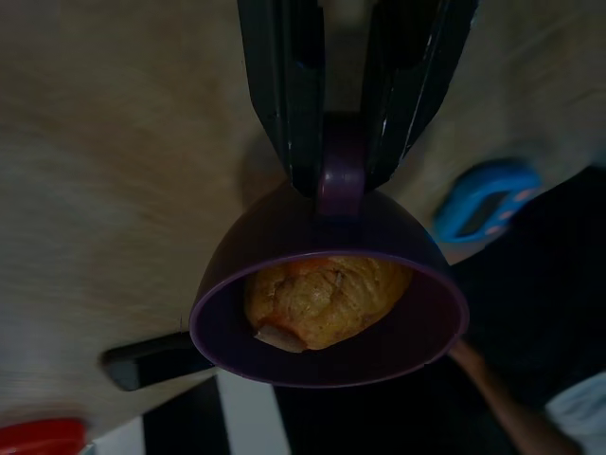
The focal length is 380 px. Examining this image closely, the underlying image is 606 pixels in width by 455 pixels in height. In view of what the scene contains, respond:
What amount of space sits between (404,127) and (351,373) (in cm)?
13.9

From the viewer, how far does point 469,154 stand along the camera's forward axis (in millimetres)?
227

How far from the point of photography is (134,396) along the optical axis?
1.363 feet

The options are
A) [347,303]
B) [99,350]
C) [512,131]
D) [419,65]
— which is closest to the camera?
[419,65]

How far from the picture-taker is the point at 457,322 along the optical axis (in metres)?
0.142

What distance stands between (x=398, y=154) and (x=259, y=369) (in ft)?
0.434

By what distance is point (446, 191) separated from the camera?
0.253 meters

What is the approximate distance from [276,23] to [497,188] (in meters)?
0.216

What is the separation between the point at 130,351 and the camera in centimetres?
31.1

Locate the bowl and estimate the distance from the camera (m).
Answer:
(326, 308), 0.145 m

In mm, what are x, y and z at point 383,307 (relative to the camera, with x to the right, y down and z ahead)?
(32, 29, 147)

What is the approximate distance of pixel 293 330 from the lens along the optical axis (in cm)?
15.2

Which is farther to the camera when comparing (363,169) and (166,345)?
(166,345)

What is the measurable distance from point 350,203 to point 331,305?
0.064 m

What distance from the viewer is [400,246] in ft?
0.326

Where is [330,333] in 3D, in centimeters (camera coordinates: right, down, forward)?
(1.2, 4.1, 15.3)

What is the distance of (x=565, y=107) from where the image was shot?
8.50 inches

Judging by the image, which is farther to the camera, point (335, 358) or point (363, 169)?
point (335, 358)
